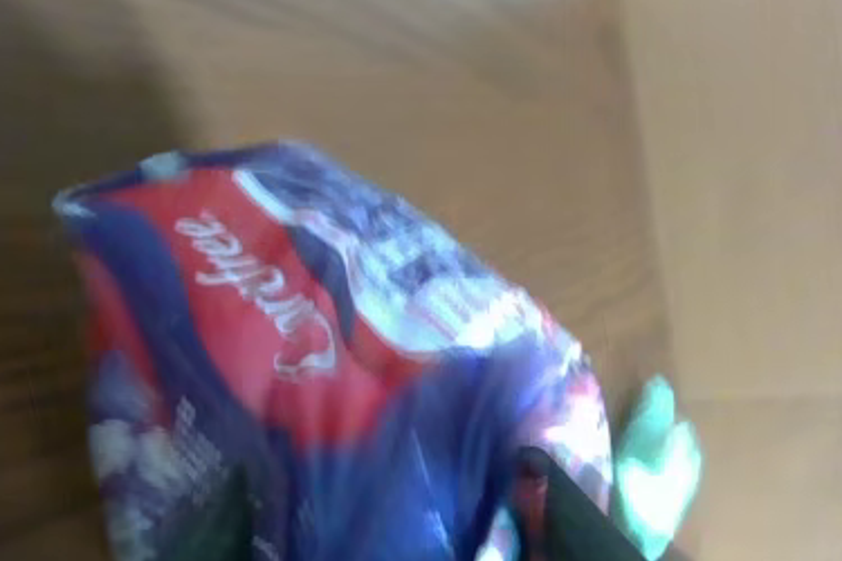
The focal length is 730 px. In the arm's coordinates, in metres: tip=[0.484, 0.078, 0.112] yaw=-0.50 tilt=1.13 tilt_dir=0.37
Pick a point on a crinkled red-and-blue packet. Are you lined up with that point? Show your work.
Crinkled red-and-blue packet: at (319, 342)
Spot straight below the gripper: (378, 515)
Offset right in the image ≈ -0.008 m
Offset up in the image ≈ 0.022 m
Image right, in the arm's axes = (cos(yaw), sin(yaw)) = (cos(-0.50), sin(-0.50)) = (0.878, -0.479)
Image up, in the arm's axes = (-sin(yaw), cos(yaw)) = (0.479, 0.878)
Move = offset right * image right + offset up * image up = -0.008 * (0.878, -0.479) + 0.022 * (0.479, 0.878) = (0.004, 0.023) m
New position = tip + move = (0.484, 0.078) + (0.004, 0.023) = (0.488, 0.101) m
Length of the move = sqrt(0.004^2 + 0.023^2) = 0.023 m
Lined up (within 0.02 m)? 0.023 >= 0.02, so no
